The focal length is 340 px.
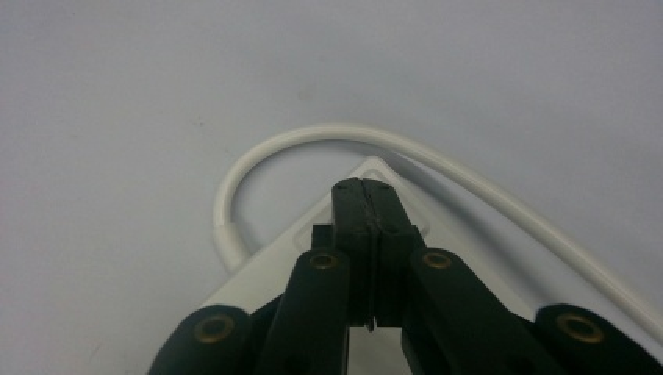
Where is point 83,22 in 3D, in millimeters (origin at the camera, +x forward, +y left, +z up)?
(178, 131, 87)

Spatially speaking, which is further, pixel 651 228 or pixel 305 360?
pixel 651 228

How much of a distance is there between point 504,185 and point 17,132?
0.23 m

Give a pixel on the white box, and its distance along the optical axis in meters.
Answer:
[266, 274], 0.112 meters

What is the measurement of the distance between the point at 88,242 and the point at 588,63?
23.3 centimetres

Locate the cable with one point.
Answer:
(258, 157)

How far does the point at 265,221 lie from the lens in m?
0.14

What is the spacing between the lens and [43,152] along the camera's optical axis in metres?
0.16

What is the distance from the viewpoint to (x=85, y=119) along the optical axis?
0.16 m

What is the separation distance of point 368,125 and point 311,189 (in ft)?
0.12

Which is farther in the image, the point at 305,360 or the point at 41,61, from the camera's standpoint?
the point at 41,61

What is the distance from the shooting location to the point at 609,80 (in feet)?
0.48

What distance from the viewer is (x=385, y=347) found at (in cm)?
9.4

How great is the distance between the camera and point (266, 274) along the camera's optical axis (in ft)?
0.37

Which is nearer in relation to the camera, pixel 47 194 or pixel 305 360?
pixel 305 360

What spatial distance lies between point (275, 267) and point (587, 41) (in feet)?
0.55

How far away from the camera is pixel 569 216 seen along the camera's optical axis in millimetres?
133

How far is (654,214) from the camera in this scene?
0.429 feet

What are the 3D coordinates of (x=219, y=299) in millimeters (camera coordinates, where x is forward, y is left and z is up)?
(112, 37, -37)
